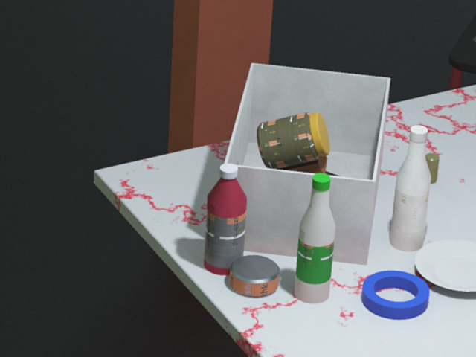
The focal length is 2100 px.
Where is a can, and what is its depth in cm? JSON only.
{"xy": [254, 276], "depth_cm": 354.8}
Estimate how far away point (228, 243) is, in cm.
357.4
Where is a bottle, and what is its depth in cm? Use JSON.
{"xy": [315, 245], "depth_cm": 348.8}
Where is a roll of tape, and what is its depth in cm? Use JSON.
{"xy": [393, 306], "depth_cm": 351.1}
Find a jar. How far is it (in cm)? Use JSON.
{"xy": [292, 140], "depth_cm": 364.1}
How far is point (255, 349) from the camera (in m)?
3.43
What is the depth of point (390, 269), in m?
3.65
